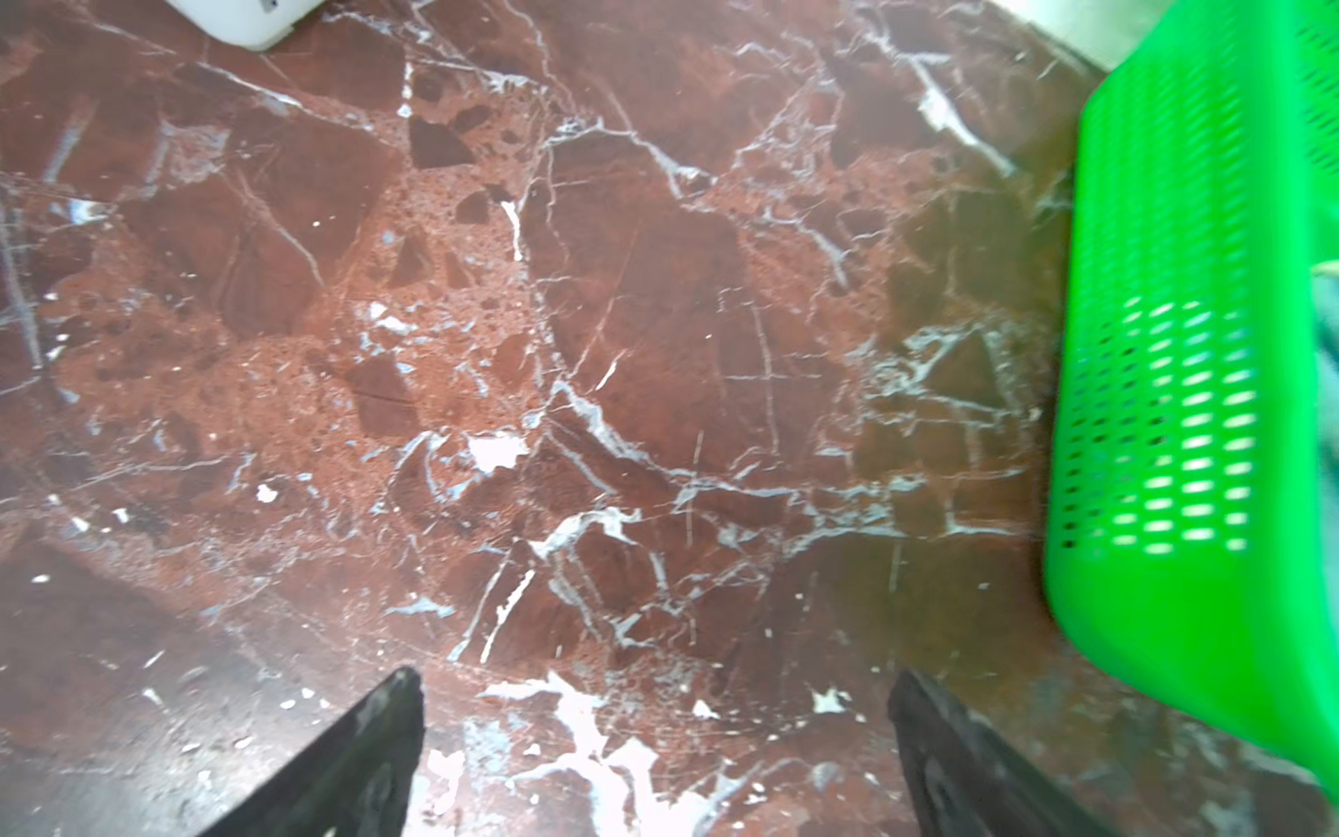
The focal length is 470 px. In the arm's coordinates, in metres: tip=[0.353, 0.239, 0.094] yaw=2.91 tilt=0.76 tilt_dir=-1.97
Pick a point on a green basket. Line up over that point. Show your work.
Green basket: at (1194, 217)
Going straight down, the gripper lands at: (612, 633)
Error right in the picture ~ 0.219 m
Error up in the picture ~ 0.143 m
Picture right, in the arm's axes = (cos(yaw), sin(yaw)) = (cos(2.91), sin(2.91)) = (-0.973, 0.230)
Picture up, in the arm's axes = (-sin(yaw), cos(yaw)) = (-0.230, -0.973)
Move = error right * picture right + error up * picture up = 0.219 * (-0.973, 0.230) + 0.143 * (-0.230, -0.973) = (-0.246, -0.089) m
New position = tip + move = (0.353, 0.239) + (-0.246, -0.089) = (0.107, 0.150) m
Distance to move = sqrt((-0.246)**2 + (-0.089)**2) = 0.262 m
Lined up already (within 0.02 m)? 0.262 >= 0.02, so no
